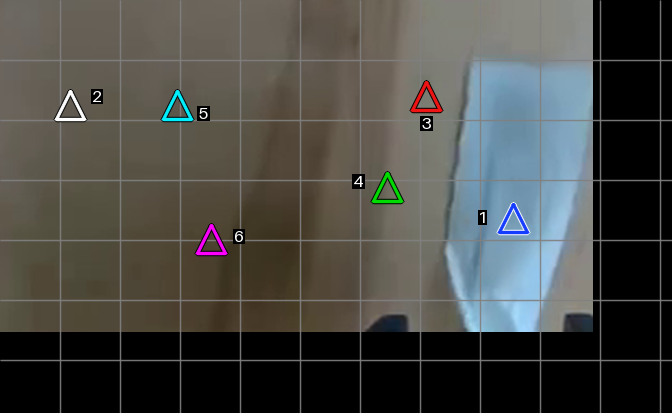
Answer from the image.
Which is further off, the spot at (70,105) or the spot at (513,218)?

For the spot at (70,105) versus the spot at (513,218), the deeper object is the spot at (513,218).

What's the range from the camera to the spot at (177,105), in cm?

The estimated depth of the spot at (177,105) from the camera is 9.8 centimeters.

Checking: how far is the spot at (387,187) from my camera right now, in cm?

The spot at (387,187) lies at roughly 10.9 centimeters from the camera.

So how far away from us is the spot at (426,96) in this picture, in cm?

The camera is separated from the spot at (426,96) by 10.8 centimeters.

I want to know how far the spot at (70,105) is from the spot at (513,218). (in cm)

The spot at (70,105) and the spot at (513,218) are 6.9 centimeters apart.

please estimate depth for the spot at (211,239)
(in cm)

The distance from the camera to the spot at (211,239) is 10.3 centimeters.

